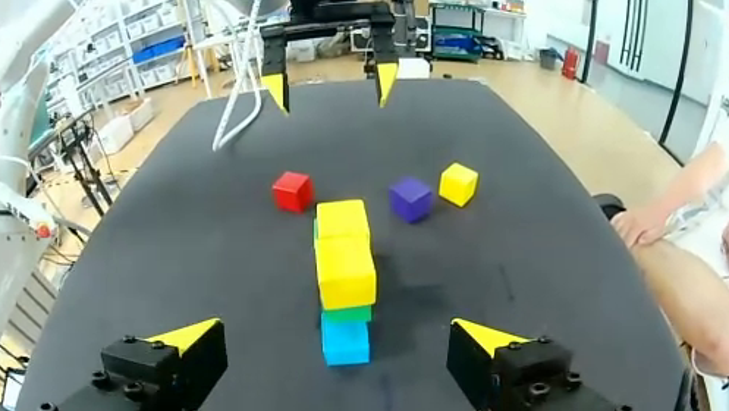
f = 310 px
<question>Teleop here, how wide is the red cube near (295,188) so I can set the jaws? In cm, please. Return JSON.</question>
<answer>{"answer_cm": 4.2}</answer>
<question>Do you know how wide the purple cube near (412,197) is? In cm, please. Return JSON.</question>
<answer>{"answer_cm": 4.3}</answer>
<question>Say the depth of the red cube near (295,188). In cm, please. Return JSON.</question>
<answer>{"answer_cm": 31.4}</answer>
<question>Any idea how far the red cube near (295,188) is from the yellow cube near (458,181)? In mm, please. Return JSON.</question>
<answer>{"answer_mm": 169}</answer>
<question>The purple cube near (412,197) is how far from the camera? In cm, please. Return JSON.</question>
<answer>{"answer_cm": 29.5}</answer>
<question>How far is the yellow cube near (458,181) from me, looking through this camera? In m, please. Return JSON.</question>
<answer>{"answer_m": 0.309}</answer>
